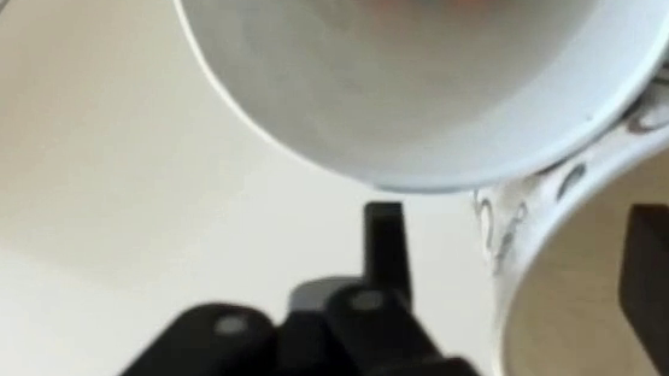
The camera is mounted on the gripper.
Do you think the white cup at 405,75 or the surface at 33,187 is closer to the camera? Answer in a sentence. Of the white cup at 405,75 and the surface at 33,187, the one in front from the camera's view is the white cup at 405,75.
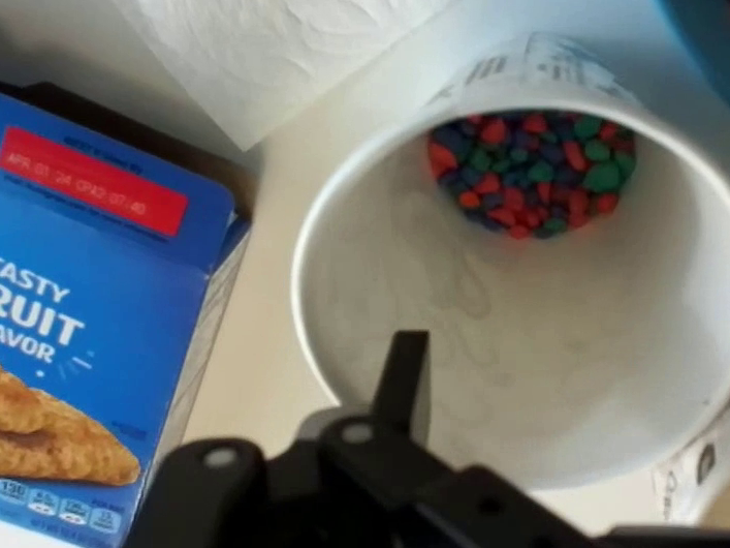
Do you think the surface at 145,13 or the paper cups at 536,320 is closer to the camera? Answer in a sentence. Of the surface at 145,13 and the paper cups at 536,320, the one in front from the camera's view is the paper cups at 536,320.
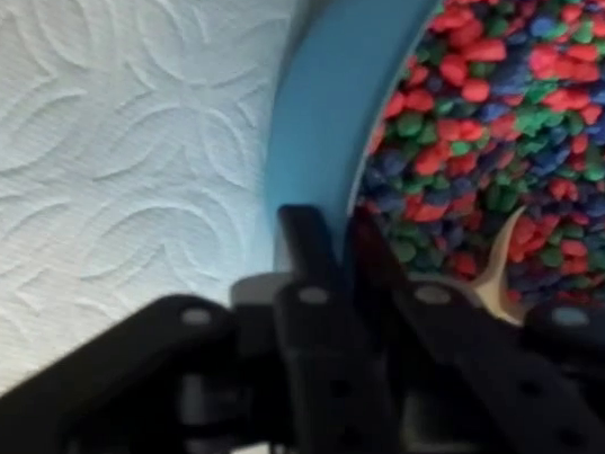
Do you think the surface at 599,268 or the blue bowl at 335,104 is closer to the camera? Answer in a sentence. Of the surface at 599,268 and the blue bowl at 335,104, the one in front from the camera's view is the blue bowl at 335,104.
